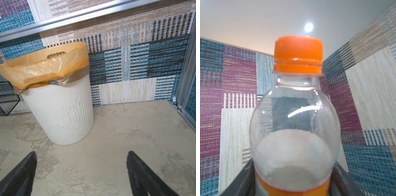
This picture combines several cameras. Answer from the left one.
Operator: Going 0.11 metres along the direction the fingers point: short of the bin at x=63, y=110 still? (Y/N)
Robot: Y
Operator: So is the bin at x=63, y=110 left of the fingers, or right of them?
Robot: left
